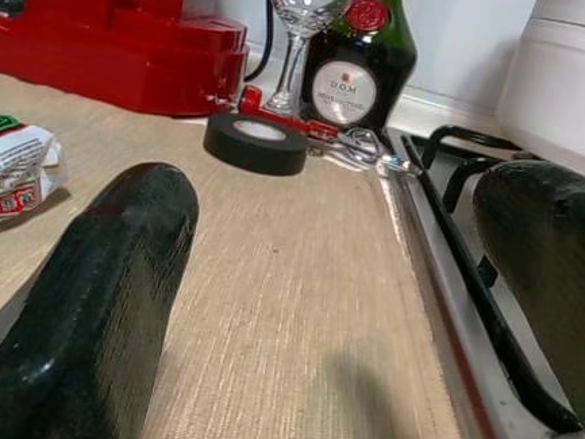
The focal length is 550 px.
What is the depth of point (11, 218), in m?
0.211
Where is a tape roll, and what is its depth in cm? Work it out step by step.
Location: (250, 143)
Opposite edges: (205, 132), (306, 157)
Span in the image = sqrt((306 - 205)^2 + (157 - 132)^2) = 104 px
Physical span ≈ 6.8 cm
Depth = focal length * physical span / span in the image = 550 * 6.8 / 104 = 36.0 cm
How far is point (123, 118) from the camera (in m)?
0.378
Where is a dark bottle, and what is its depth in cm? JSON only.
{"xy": [358, 66], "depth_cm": 47.3}
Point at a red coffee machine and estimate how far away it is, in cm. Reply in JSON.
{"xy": [110, 19], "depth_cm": 38.9}
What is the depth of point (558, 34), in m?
0.390
